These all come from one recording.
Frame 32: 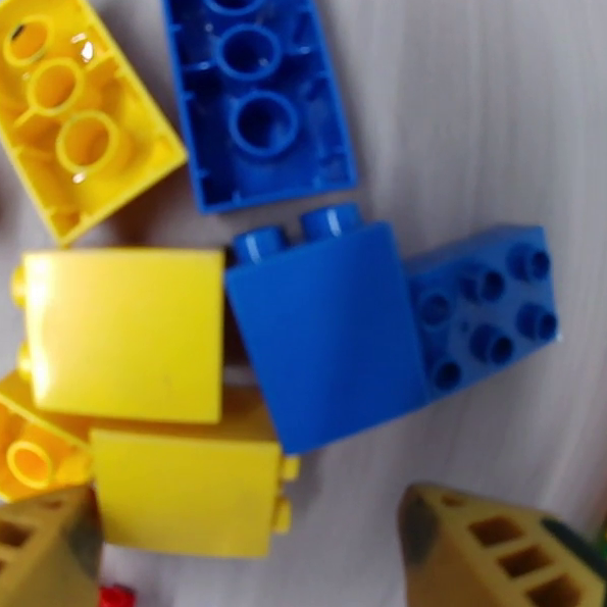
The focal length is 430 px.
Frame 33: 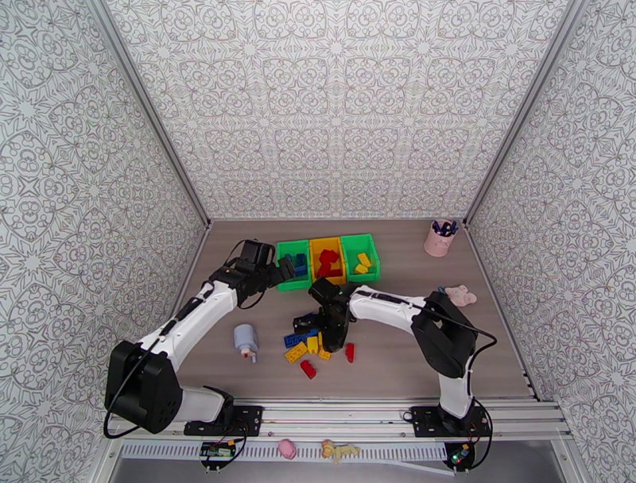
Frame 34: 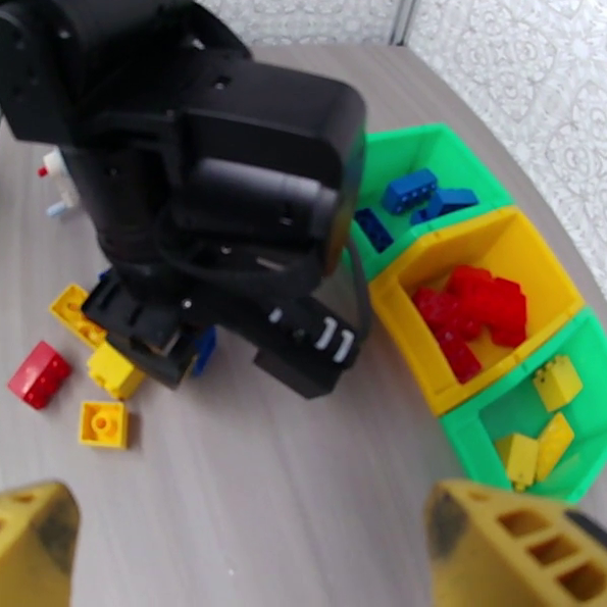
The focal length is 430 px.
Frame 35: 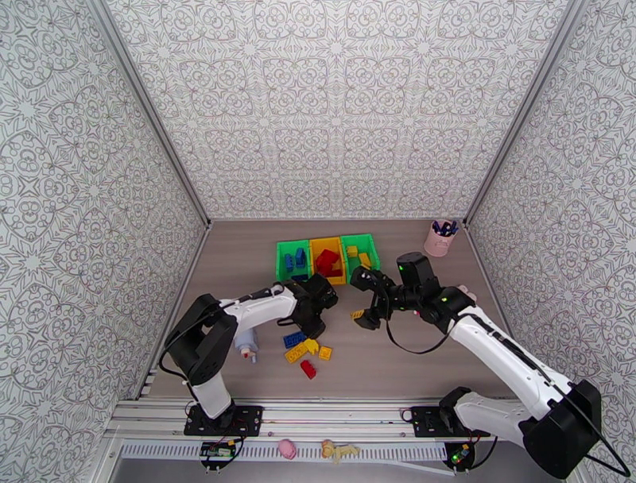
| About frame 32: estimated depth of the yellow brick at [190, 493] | 8.2 cm |
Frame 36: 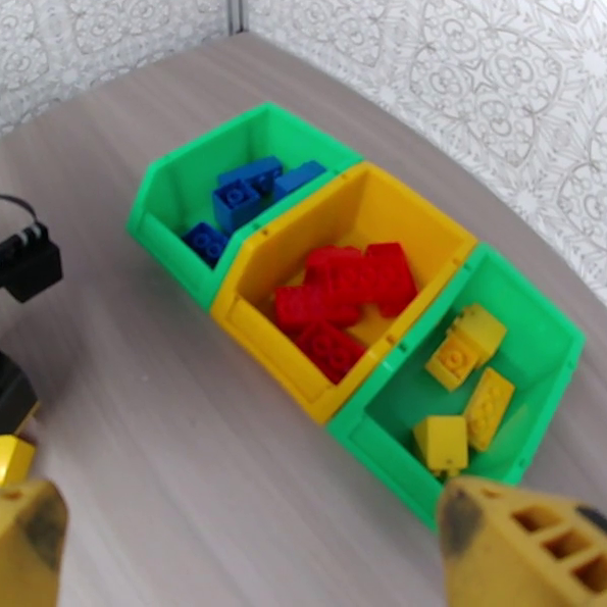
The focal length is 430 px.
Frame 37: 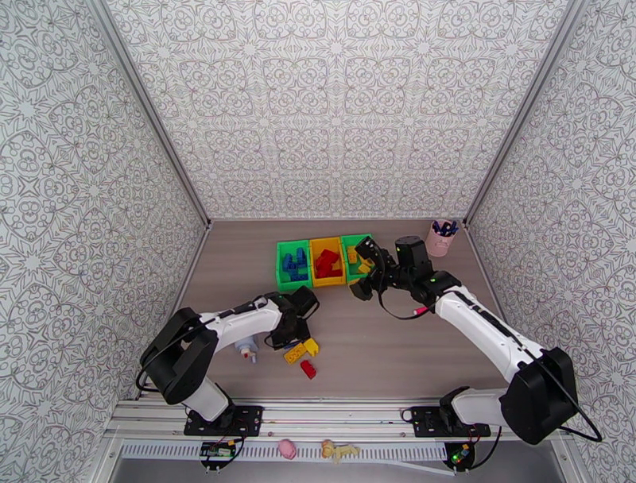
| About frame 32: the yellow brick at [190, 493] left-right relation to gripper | Left |
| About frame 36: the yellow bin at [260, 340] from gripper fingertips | 21.4 cm |
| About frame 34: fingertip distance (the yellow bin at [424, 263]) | 29.3 cm |
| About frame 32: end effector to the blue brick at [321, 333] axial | 0.9 cm |
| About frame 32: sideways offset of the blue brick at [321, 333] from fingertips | Right 0.9 cm |
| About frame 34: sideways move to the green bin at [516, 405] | Right 23.6 cm |
